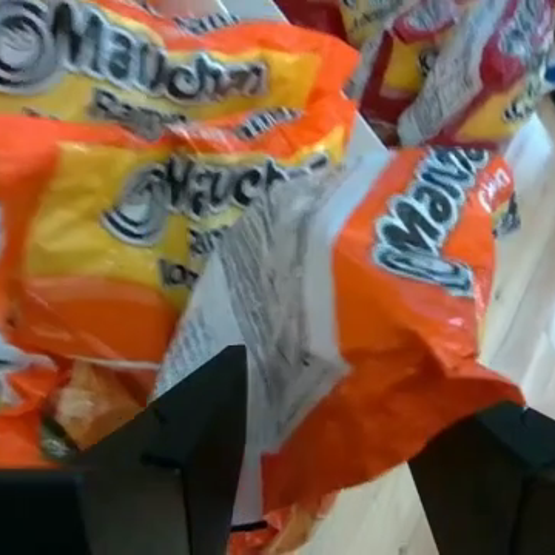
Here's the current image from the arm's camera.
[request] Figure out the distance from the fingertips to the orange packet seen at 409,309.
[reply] 0.037 meters.
